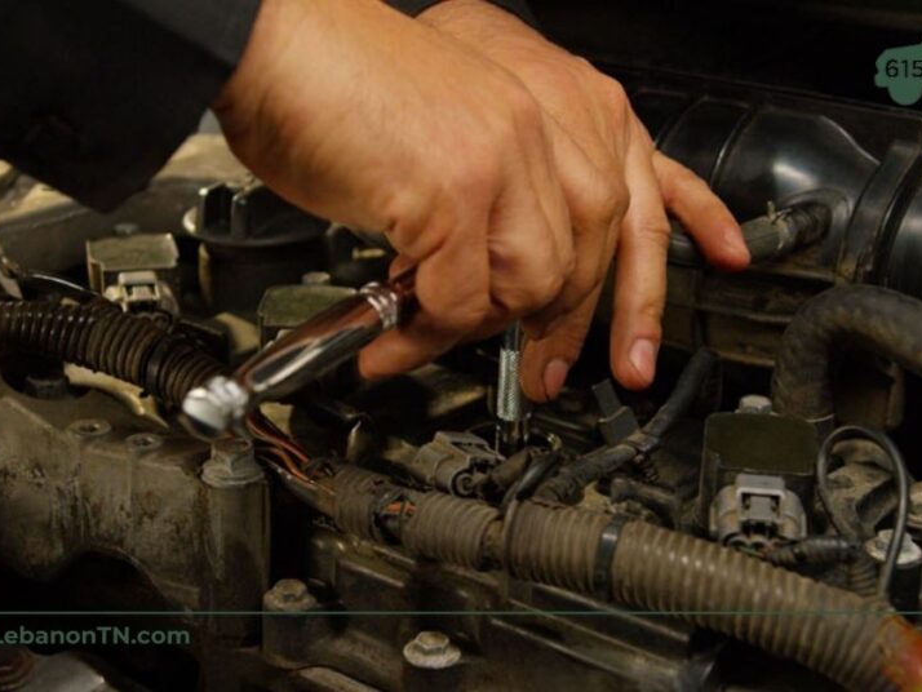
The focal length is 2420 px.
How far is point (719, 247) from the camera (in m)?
1.043
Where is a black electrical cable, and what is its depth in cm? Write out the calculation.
Position in the image: (637, 438)
Endpoints: (549, 498), (716, 364)
Span in the image = √((716 − 549)² + (498 − 364)²) = 214 px
Physical span ≈ 9.0 cm
Distance = focal length × physical span ÷ span in the image = 2420 × 9.0 ÷ 214 = 101.8 cm
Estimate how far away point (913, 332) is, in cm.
95.9
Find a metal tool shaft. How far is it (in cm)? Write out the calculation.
Position in the image: (298, 356)
Endpoints: (187, 422), (412, 284)
Span in the image = √((412 − 187)² + (422 − 284)²) = 264 px
Physical span ≈ 9.7 cm
Distance = focal length × physical span ÷ span in the image = 2420 × 9.7 ÷ 264 = 88.9 cm
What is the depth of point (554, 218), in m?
0.929
